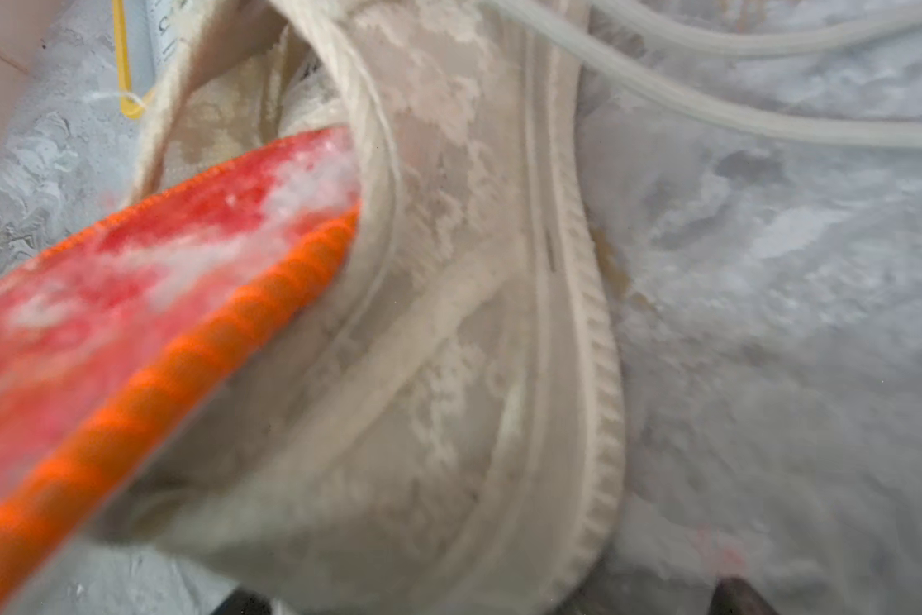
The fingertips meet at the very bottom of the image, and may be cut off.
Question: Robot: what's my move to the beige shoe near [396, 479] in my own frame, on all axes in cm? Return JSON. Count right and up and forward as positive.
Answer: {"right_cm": -1.4, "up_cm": 3.2, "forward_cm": -0.4}

